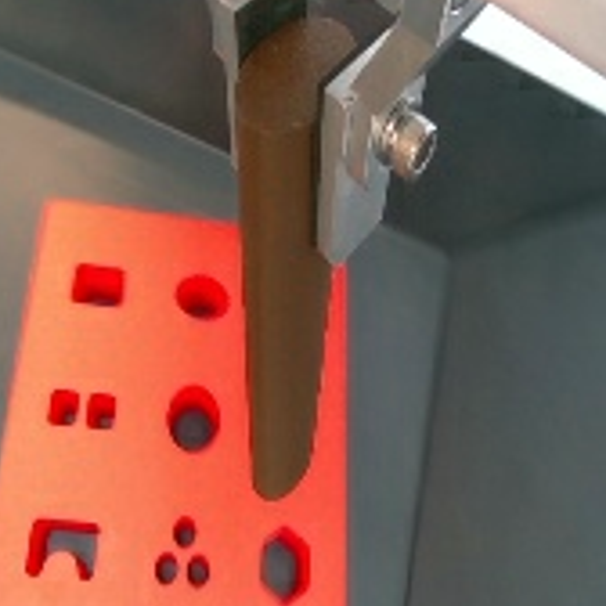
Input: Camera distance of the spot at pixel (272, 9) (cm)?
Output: around 13.1 cm
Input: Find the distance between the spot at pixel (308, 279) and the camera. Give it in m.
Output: around 0.154 m
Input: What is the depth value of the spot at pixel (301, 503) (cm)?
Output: around 38.4 cm
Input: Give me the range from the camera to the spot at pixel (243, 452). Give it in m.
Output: around 0.387 m
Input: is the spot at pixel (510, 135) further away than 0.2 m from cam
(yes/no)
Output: yes
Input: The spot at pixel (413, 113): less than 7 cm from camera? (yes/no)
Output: no
